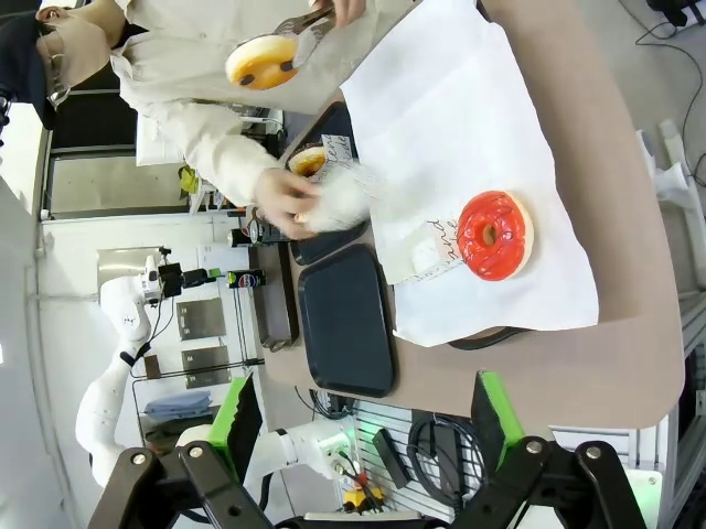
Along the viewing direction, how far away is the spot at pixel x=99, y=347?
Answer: 3.91 m
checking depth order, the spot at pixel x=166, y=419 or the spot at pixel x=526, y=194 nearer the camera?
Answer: The spot at pixel x=526, y=194
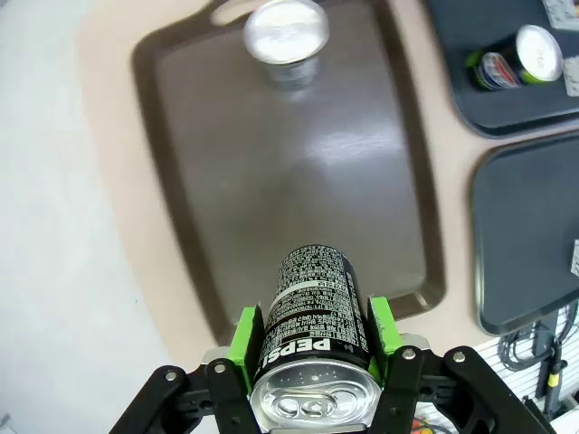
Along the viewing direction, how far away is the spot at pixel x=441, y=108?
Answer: 0.32 m
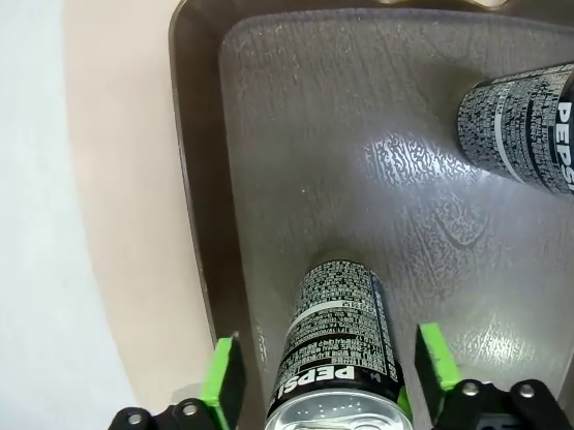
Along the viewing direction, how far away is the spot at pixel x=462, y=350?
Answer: 0.22 m
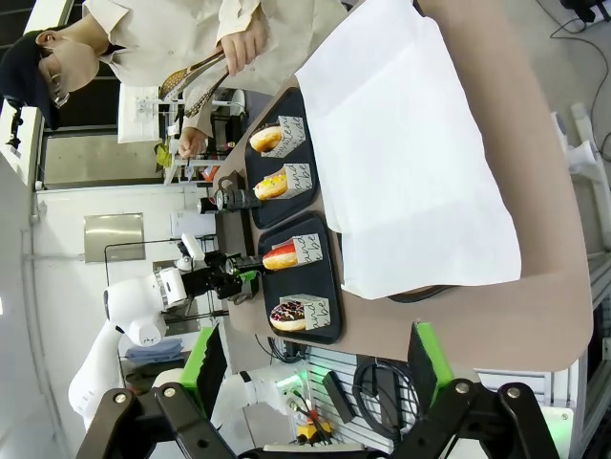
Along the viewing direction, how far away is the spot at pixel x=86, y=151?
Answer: 4.27 m
